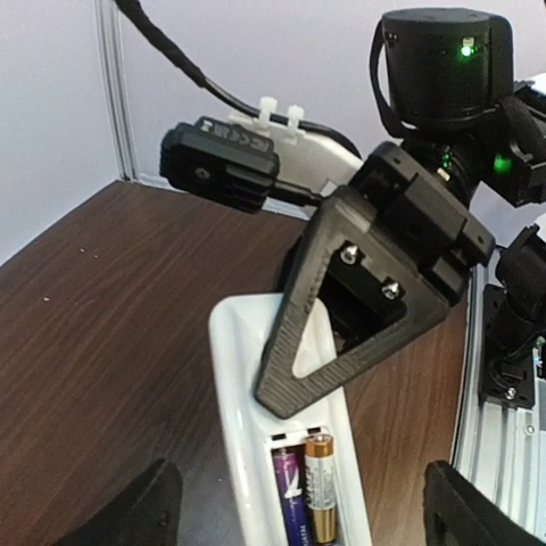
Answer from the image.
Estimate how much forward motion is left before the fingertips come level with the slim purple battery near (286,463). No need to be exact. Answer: 0.03 metres
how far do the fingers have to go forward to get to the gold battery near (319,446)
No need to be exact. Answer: 0.03 metres
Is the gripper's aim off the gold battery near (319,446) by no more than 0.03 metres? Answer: yep
